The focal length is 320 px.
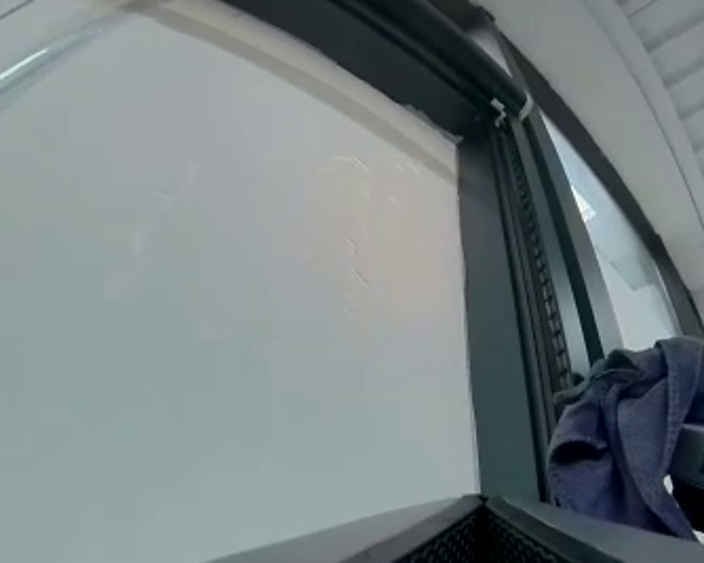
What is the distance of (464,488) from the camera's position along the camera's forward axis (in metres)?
0.179

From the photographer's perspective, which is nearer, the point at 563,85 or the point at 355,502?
the point at 355,502

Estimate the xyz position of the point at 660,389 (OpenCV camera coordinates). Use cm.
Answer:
(13.6, 4.5, 9.2)

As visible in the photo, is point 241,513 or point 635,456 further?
point 241,513

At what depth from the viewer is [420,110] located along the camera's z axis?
39.9 cm

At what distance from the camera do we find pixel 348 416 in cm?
17.9

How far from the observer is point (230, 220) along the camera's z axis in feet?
0.694

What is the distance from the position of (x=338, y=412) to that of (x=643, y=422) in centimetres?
16.2

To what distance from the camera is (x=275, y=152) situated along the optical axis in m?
0.258

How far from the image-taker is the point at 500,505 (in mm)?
76

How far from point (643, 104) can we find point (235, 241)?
1597 millimetres

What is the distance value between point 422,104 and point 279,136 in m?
0.212

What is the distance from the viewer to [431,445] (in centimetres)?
18.8

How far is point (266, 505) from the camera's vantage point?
0.451ft

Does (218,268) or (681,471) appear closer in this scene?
(681,471)

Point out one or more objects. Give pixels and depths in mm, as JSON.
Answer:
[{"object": "cloth", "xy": [635, 429], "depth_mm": 91}]

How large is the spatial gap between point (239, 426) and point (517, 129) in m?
0.397

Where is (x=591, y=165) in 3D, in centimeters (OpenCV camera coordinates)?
(99.4, -57.7, 114.3)
